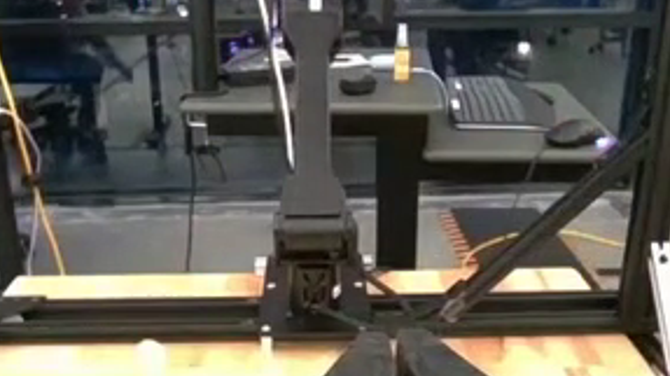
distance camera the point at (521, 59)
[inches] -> 141.6 inches
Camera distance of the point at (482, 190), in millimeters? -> 1559 millimeters
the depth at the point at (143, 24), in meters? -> 3.390 meters
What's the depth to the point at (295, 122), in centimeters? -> 83.5 centimeters
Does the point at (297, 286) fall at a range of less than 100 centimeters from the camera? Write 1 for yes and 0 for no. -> 1
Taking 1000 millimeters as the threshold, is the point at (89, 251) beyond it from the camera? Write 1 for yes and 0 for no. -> 1
